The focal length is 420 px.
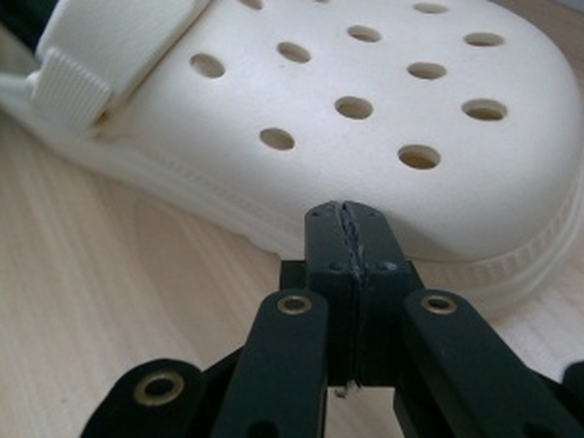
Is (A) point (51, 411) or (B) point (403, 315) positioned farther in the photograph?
(A) point (51, 411)

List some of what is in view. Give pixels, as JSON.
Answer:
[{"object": "clog", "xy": [334, 91]}]

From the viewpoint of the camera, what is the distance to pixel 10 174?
0.228 m

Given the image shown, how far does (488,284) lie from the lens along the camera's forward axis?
11.4cm

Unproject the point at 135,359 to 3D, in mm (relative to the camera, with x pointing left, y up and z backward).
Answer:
(60, -54, -164)

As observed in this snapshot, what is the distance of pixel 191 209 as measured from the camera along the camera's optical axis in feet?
0.599

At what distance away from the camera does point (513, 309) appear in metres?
0.126

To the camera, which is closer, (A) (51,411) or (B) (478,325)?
(B) (478,325)

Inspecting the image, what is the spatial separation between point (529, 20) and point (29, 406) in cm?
26.6

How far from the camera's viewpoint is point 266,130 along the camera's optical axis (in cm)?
12.5

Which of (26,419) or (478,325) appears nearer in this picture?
(478,325)

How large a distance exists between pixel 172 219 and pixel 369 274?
13.1cm

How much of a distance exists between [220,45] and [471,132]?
0.299 ft

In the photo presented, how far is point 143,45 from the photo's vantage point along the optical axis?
0.472 feet

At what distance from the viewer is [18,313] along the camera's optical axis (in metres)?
0.188

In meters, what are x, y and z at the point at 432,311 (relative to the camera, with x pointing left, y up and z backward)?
(-0.024, -0.016, -0.070)

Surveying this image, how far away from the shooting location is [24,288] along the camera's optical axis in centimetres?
19.3

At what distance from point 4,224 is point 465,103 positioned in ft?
0.716
